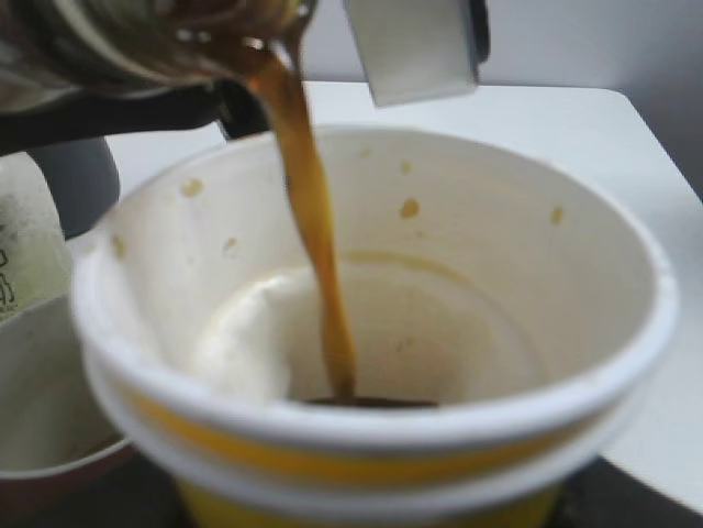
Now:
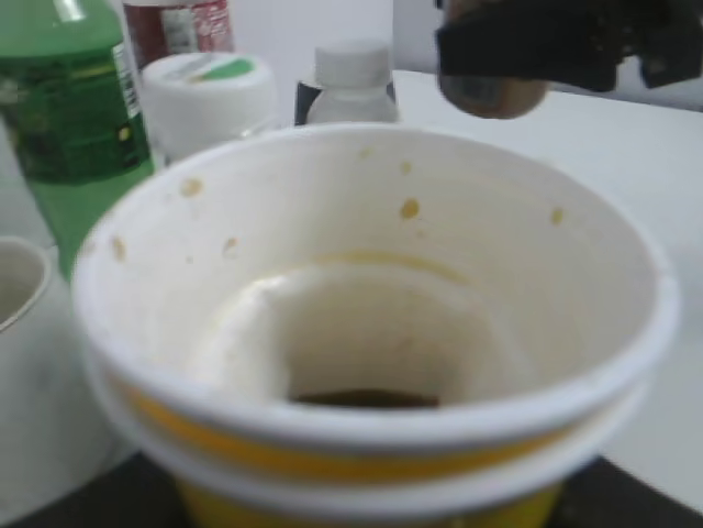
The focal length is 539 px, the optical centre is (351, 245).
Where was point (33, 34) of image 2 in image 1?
out of view
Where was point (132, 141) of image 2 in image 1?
out of view
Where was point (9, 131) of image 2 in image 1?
out of view
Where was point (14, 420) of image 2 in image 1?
out of view
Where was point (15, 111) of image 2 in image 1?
out of view
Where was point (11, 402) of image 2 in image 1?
out of view
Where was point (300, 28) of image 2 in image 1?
out of view
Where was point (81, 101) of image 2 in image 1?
out of view
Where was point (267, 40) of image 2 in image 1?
out of view
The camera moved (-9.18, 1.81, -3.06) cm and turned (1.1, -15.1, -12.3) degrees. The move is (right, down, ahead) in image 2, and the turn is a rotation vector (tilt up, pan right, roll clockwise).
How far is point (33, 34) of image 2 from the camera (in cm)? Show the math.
In image 1: out of view, so can't triangulate
Depth ≈ 22.9 cm
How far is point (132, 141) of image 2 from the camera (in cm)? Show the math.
In image 1: out of view, so can't triangulate
Depth ≈ 26.0 cm
